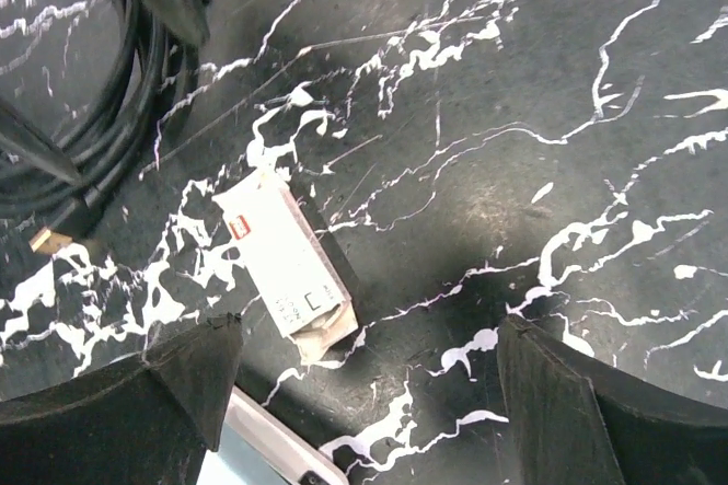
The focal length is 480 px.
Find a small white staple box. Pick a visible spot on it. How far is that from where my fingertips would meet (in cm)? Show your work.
Where the fingertips would meet: at (365, 324), depth ≈ 14.9 cm
Small white staple box: at (298, 281), depth ≈ 18.2 cm
Forward = object depth - fingertip depth = 18.2 - 14.9 = 3.3 cm
Right of the fingertips ≈ -2.8 cm
Down from the fingertips ≈ -1.2 cm
Straight-line distance = sqrt(forward^2 + right^2 + down^2) = sqrt(3.3^2 + (-2.8)^2 + (-1.2)^2) = 4.5 cm
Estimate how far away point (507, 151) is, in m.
0.186
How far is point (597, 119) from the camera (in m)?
0.180
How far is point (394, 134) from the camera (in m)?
0.195
